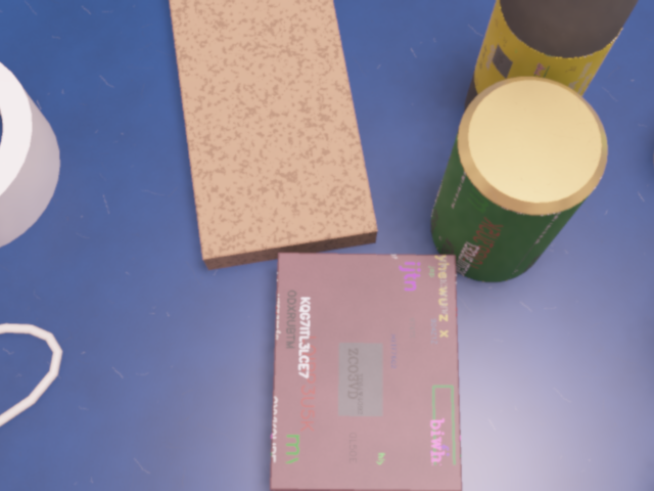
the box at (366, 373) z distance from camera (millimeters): 432
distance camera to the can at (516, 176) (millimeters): 365
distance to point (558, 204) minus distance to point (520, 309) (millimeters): -110
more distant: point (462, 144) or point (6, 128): point (6, 128)
